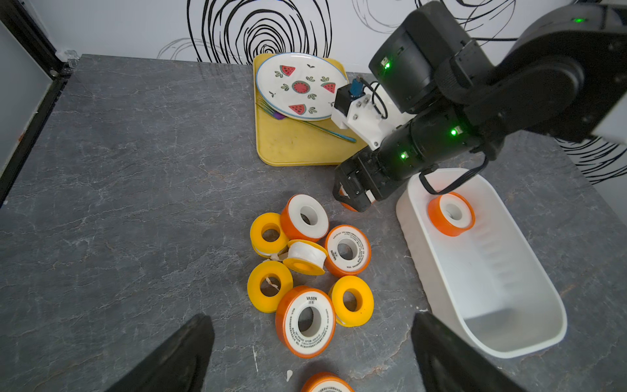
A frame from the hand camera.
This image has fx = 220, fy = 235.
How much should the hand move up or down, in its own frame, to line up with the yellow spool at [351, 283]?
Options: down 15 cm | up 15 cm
down 15 cm
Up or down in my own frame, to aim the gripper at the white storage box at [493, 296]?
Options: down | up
down
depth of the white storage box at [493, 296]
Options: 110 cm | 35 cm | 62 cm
35 cm
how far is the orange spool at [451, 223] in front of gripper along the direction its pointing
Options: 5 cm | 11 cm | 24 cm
24 cm
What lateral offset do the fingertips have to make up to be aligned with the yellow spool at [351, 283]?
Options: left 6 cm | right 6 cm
right 6 cm
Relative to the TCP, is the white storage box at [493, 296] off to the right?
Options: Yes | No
Yes
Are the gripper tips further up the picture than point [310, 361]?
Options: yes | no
yes
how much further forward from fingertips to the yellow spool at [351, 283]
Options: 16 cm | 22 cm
16 cm
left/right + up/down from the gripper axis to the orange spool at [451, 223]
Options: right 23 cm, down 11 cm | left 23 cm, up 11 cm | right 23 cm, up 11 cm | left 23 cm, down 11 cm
right 23 cm, down 11 cm
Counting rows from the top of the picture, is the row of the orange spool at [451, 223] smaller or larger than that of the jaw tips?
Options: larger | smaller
smaller
